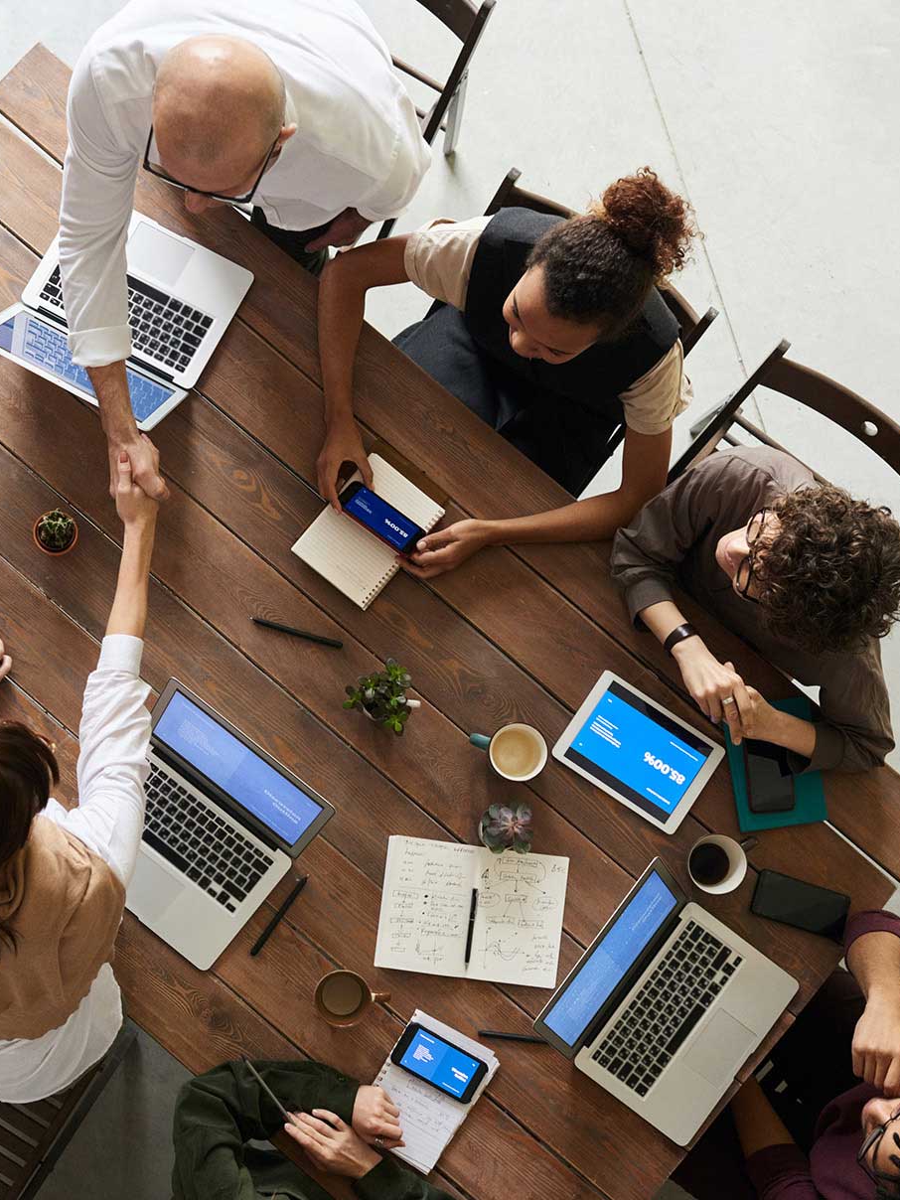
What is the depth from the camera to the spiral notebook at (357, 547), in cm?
214.8
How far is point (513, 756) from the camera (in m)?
2.09
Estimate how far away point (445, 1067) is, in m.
1.99
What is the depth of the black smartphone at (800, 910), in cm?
207.2
